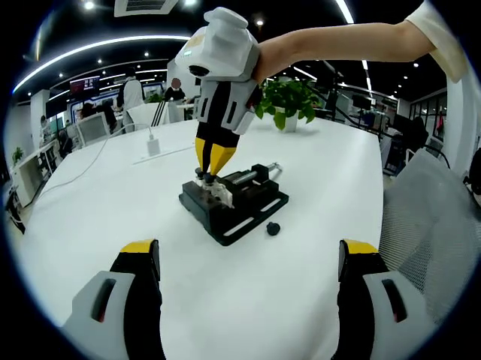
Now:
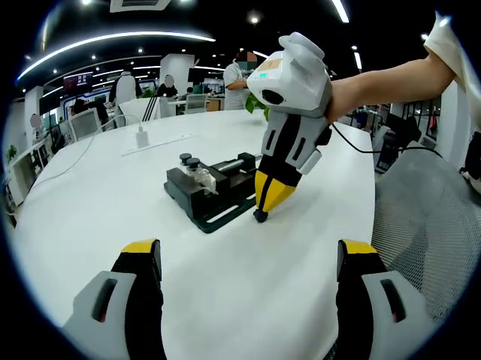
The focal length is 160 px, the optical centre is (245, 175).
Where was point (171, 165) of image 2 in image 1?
[185, 176]
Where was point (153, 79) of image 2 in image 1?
[160, 82]
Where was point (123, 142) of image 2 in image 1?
[133, 149]
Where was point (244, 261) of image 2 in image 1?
[260, 272]
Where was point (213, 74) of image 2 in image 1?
hidden
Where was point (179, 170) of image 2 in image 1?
[195, 184]
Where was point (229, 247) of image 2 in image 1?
[246, 259]
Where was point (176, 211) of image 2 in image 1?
[192, 223]
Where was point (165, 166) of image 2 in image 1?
[178, 176]
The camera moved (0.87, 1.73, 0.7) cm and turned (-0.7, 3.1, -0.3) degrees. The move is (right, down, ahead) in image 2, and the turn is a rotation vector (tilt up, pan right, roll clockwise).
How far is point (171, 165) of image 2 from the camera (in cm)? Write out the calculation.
Match in image 1: (185, 176)
Lens distortion: too large to triangulate
Depth ≈ 33.3 cm
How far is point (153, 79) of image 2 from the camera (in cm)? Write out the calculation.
Match in image 1: (160, 82)
Lens distortion: too large to triangulate
Depth ≈ 467.2 cm
